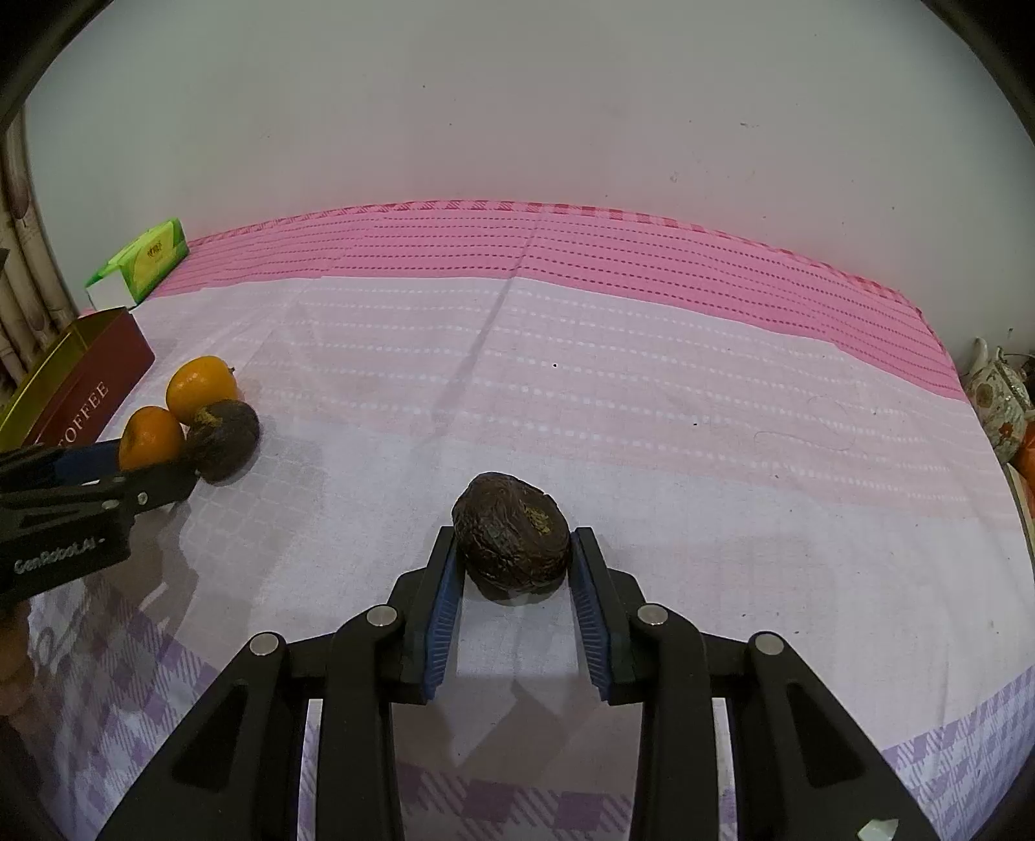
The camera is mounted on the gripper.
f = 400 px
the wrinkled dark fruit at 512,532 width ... 3.1 cm
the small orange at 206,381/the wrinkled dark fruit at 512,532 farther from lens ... The small orange
